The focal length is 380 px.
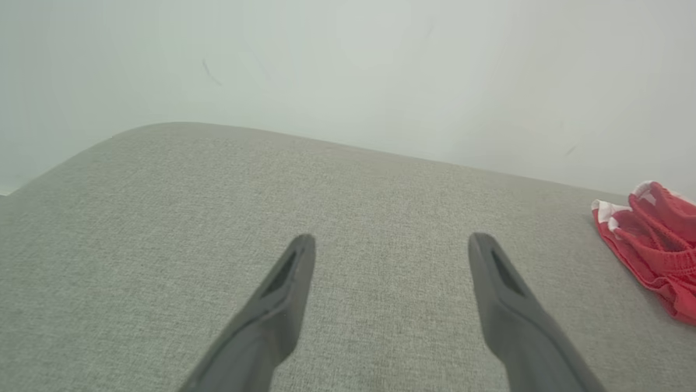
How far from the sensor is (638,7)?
0.49 meters

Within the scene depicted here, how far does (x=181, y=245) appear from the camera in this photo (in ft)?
0.89

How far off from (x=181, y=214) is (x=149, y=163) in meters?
0.11

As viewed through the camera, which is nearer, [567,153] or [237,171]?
[237,171]

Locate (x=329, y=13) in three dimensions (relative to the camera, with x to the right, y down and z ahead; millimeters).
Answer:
(-23, -254, 556)

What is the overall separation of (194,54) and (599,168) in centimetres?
67.2

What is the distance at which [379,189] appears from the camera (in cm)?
36.2

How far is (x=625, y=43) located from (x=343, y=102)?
1.379ft

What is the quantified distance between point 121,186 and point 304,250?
0.988ft

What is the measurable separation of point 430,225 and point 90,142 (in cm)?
65.0

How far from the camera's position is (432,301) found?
0.779ft

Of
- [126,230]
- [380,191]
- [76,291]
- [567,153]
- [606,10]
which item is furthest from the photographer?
[567,153]

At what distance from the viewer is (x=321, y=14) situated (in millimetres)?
559

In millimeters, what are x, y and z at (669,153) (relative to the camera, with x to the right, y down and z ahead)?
(533, -73, 571)

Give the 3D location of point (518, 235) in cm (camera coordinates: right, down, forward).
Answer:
(14.8, 3.4, 31.1)

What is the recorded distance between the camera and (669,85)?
52.9 centimetres

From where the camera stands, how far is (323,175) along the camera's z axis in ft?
1.24

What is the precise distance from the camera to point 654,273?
0.26m

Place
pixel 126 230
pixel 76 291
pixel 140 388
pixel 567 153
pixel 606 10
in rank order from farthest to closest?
pixel 567 153
pixel 606 10
pixel 126 230
pixel 76 291
pixel 140 388

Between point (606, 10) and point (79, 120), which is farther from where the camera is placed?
point (79, 120)

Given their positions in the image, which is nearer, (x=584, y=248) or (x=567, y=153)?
(x=584, y=248)

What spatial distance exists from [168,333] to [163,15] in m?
0.53

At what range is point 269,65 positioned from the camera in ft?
1.96
